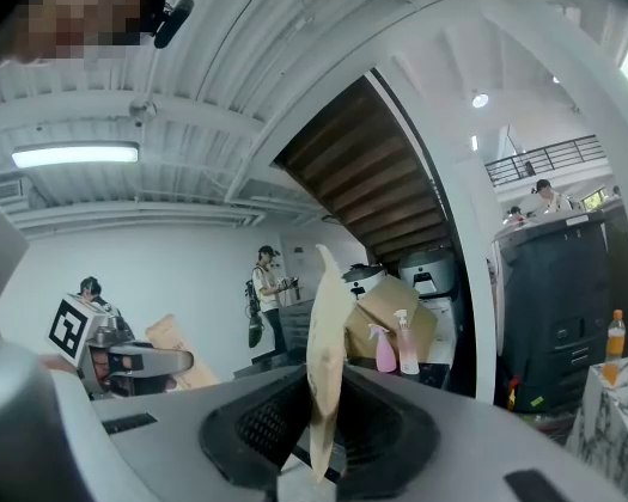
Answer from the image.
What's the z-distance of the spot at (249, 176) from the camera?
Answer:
about 2.11 m
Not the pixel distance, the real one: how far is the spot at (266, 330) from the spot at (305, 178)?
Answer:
about 2.40 m
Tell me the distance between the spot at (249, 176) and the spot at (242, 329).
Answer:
about 2.20 m
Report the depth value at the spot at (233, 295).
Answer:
about 2.68 m
